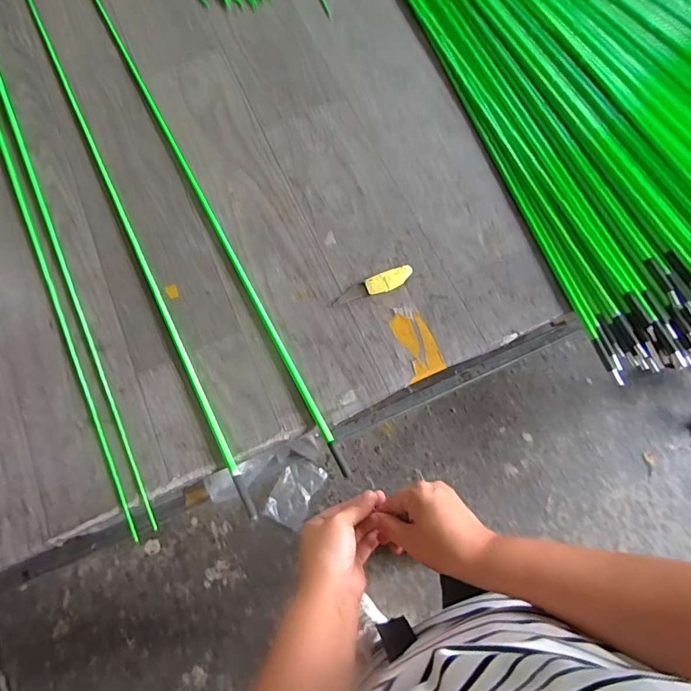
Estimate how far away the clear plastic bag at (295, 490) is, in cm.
119.3
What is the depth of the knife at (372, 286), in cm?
51.8
